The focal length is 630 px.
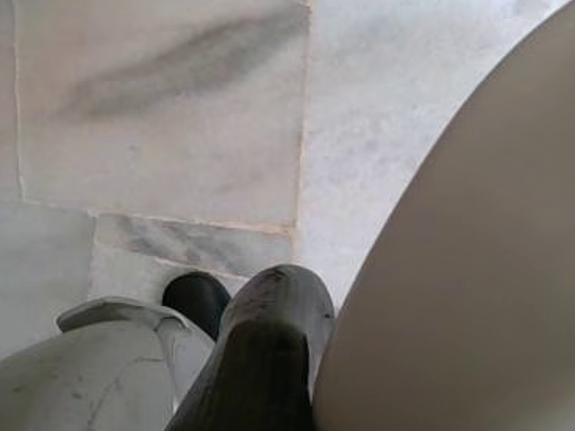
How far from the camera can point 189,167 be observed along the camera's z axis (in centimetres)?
61.9

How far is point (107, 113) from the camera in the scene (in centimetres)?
62.3

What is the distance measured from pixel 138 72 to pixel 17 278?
0.765 ft

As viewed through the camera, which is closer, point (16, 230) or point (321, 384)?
point (321, 384)

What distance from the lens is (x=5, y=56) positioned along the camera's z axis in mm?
615

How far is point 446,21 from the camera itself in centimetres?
63.6

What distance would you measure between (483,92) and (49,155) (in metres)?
0.602

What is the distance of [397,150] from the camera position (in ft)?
2.100

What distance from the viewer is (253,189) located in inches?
24.21

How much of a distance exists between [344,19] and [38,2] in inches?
11.62

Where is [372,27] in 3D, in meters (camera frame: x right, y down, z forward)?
(0.084, -0.185, 0.633)

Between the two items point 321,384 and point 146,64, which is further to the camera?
point 146,64

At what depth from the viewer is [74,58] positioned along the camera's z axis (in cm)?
61.6

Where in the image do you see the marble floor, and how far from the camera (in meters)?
(147, 55), 0.615 meters

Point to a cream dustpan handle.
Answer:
(536, 239)

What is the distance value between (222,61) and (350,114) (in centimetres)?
13.6

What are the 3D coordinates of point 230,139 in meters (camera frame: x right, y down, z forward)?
(-0.055, -0.073, 0.618)

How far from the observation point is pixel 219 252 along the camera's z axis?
25.42 inches

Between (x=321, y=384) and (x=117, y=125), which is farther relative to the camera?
(x=117, y=125)
